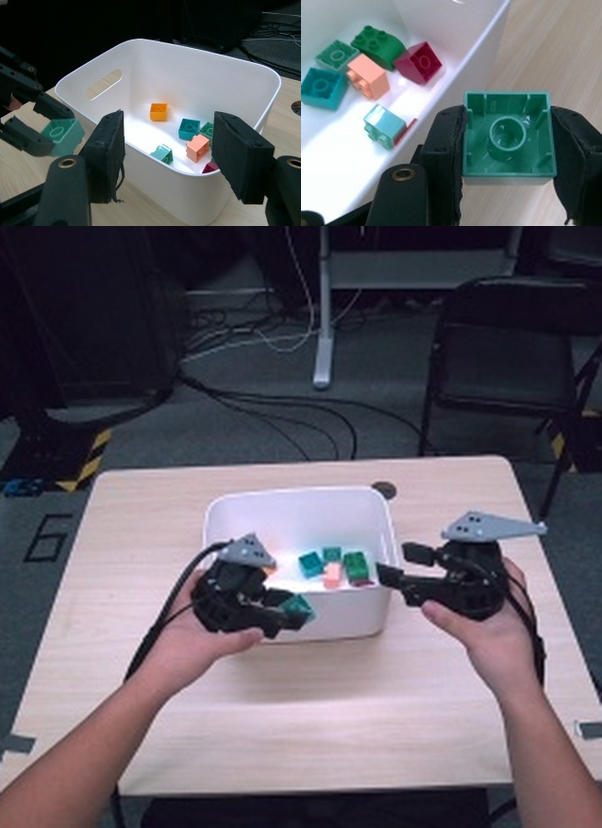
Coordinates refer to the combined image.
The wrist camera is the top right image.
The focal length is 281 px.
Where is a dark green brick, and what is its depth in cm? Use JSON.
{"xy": [377, 45], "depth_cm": 28.9}
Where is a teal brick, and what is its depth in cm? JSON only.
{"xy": [320, 87], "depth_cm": 26.7}
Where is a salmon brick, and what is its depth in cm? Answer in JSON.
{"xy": [368, 76], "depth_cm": 26.1}
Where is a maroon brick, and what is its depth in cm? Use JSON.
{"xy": [419, 64], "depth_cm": 27.9}
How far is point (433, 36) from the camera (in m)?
0.298
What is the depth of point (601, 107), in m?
0.321
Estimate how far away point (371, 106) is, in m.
0.281
